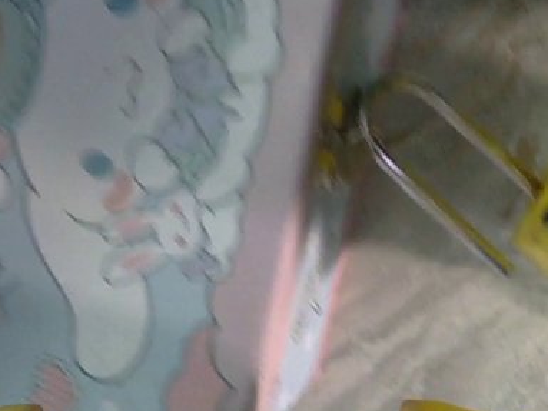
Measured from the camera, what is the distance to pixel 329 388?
0.18 metres

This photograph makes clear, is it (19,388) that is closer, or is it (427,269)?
(19,388)

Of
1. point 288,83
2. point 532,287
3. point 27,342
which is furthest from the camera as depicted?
point 532,287

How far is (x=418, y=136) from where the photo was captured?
0.17 meters

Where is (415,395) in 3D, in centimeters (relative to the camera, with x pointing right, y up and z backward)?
(4.3, -5.8, -17.4)

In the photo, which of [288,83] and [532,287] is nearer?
[288,83]

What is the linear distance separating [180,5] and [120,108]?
0.02m

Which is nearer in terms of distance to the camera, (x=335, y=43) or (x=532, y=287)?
(x=335, y=43)

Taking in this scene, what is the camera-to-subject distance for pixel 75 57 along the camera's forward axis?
12.0 cm

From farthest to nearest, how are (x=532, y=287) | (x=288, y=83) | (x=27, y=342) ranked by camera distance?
(x=532, y=287) → (x=27, y=342) → (x=288, y=83)

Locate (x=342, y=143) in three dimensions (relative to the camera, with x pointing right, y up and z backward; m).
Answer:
(0.016, 0.014, -0.135)

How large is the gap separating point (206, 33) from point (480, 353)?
0.12 metres

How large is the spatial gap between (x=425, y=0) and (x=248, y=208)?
0.307 ft

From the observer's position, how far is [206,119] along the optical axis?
112 mm

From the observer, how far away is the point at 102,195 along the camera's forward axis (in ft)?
0.40

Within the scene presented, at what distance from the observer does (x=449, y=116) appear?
157mm

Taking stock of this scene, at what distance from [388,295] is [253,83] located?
0.09 meters

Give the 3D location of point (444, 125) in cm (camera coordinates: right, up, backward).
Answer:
(4.8, 2.3, -16.7)

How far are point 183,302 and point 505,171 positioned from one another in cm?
9.2

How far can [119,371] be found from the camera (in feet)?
0.40

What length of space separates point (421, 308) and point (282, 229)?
0.259 ft

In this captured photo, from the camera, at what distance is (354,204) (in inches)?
6.93

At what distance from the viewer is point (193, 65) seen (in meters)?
0.11
